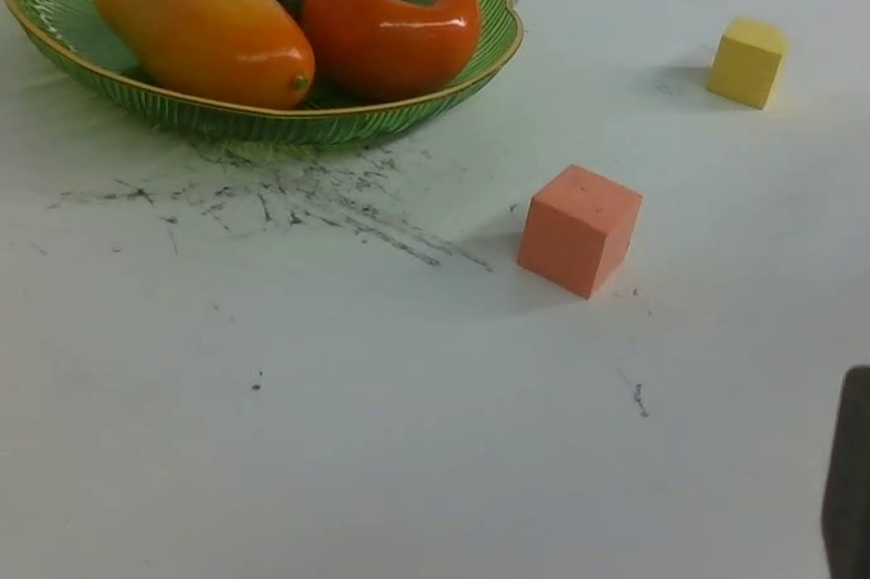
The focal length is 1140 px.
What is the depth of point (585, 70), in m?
0.674
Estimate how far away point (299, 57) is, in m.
0.503
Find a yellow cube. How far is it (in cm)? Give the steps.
Location: (748, 61)
Edge pixels: (735, 99), (761, 23)
Span in the image = √((761 − 735)² + (99 − 23)²) = 80 px
Actual span ≈ 4.8 cm
Depth = focal length × actual span / span in the image = 1140 × 4.8 / 80 = 68.4 cm
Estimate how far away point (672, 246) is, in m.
0.532
